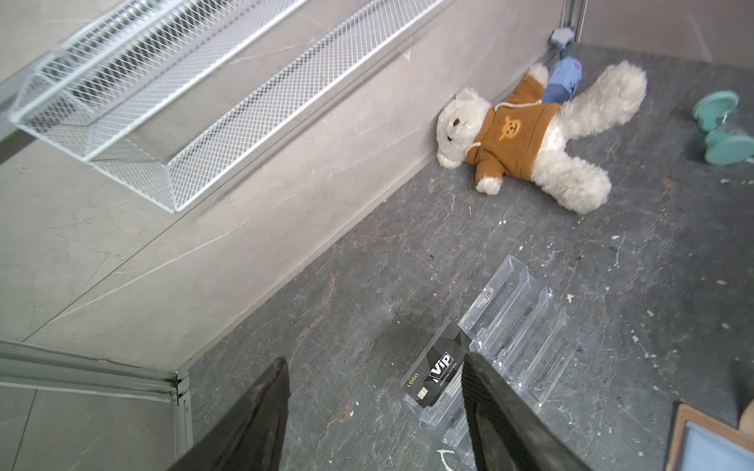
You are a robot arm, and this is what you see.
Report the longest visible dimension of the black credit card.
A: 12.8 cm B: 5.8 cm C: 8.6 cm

C

